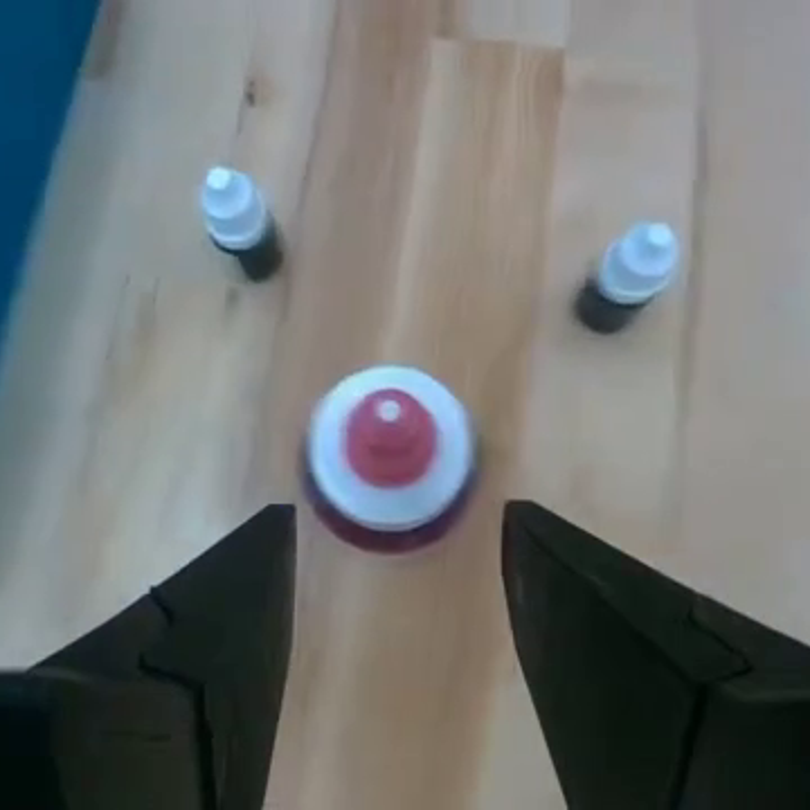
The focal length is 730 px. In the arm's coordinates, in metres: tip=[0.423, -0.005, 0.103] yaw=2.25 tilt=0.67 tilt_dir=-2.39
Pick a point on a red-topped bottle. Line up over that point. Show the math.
Red-topped bottle: pixel (390, 448)
Going straight down, the gripper lands at: (396, 594)
Gap right in the image ≈ -0.002 m
Gap up in the image ≈ 0.015 m
Image right, in the arm's axes = (cos(yaw), sin(yaw)) = (cos(2.25), sin(2.25)) = (-0.628, 0.778)
Image up, in the arm's axes = (-sin(yaw), cos(yaw)) = (-0.778, -0.628)
Move = gap right × image right + gap up × image up = -0.002 × (-0.628, 0.778) + 0.015 × (-0.778, -0.628) = (-0.010, -0.011) m
Goal = tip + move = (0.423, -0.005) + (-0.010, -0.011) = (0.413, -0.016) m
Length of the move = √((-0.010)² + (-0.011)²) = 0.015 m
Already lined up (within 0.02 m)? 0.015 < 0.02, so yes
